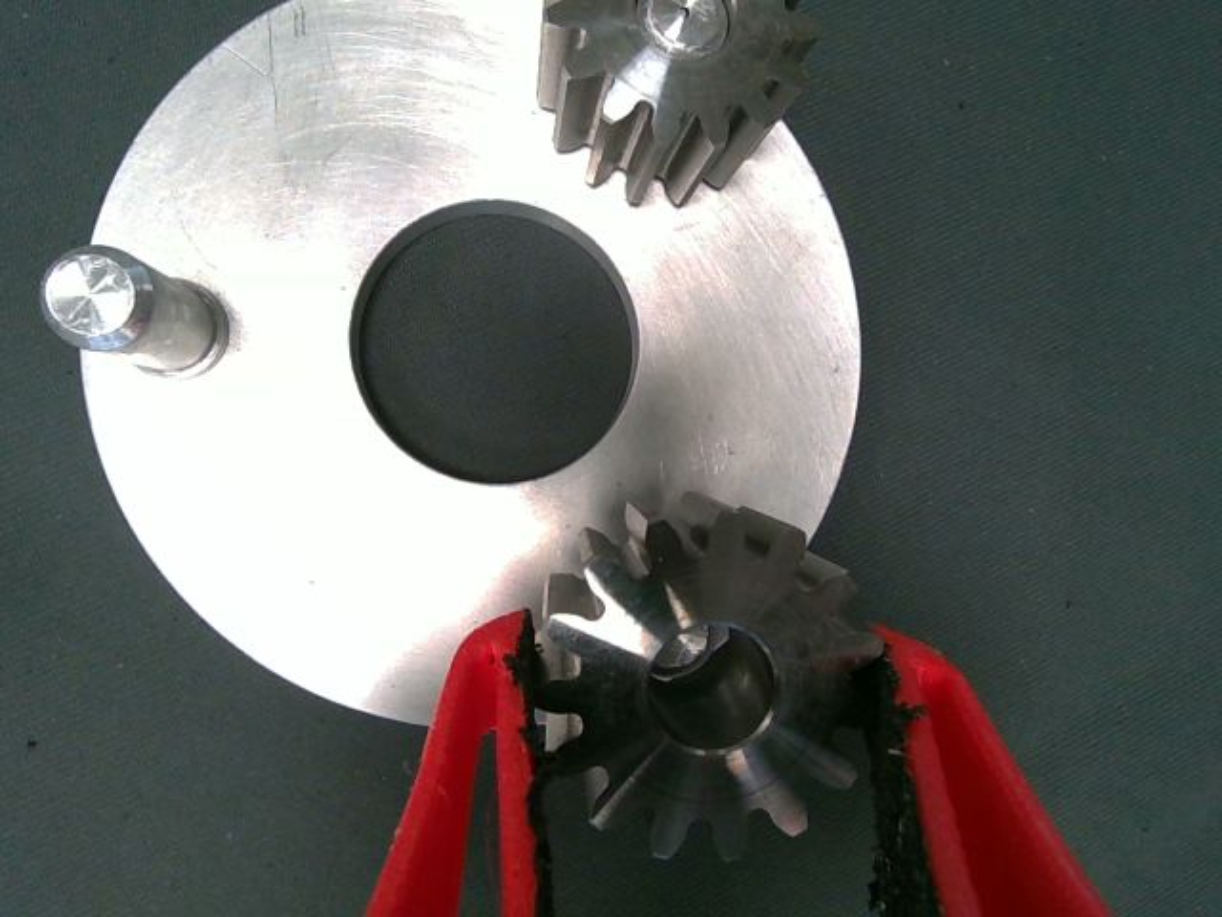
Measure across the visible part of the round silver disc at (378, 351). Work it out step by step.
Actual size ≈ 13.3 cm
Endpoints: (113, 484), (794, 144)
Size in the image = √((794 - 113)² + (484 - 144)²) = 761 px
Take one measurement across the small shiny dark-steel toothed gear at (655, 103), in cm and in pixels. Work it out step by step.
Actual size ≈ 4.2 cm
Endpoints: (541, 103), (789, 103)
Size in the image = 789 - 541 = 248 px
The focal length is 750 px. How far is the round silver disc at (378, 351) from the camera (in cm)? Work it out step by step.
Distance from the camera = focal length × actual size / size in the image = 750 × 13.3 / 761 = 13.1 cm
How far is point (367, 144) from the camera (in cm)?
12.6
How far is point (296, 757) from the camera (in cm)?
13.0
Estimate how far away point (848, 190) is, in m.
0.147
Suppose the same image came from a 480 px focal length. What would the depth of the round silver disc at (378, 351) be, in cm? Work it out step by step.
Distance from the camera = focal length × actual size / size in the image = 480 × 13.3 / 761 = 8.4 cm
